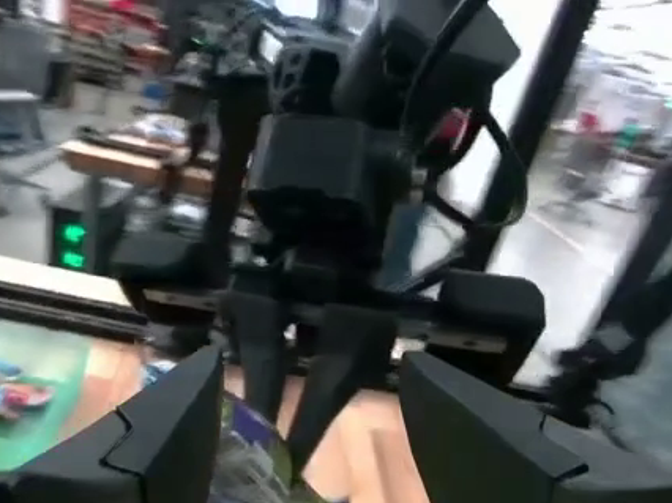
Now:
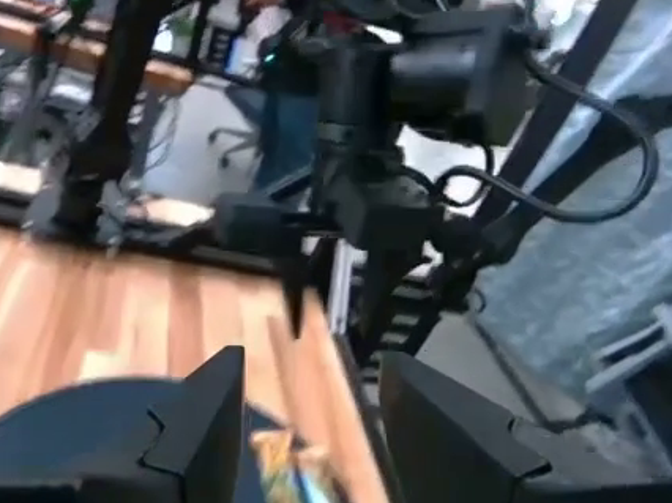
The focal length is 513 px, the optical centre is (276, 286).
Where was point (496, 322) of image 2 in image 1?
[638, 436]
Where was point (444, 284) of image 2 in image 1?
[561, 395]
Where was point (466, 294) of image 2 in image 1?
[586, 405]
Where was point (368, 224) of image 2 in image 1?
moved
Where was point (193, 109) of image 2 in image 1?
hidden
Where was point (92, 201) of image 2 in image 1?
[205, 317]
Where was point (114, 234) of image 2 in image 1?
[224, 347]
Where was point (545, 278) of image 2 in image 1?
out of view
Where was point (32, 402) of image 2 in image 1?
out of view
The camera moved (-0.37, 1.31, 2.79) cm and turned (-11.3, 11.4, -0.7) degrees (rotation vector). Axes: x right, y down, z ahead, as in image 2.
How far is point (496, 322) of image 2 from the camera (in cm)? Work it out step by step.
In image 1: (638, 436)
Lens distortion: small
Corrected for the turn = (638, 436) rotated by (11.3, -11.4, 0.7) degrees = (492, 324)
Disparity in x = 492 − 496 = -4 px, too small to triangulate
Depth by eye ≈ 309.9 cm
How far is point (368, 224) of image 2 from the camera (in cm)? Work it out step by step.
In image 1: it moved, so can't triangulate
Depth by eye ≈ 31.3 cm
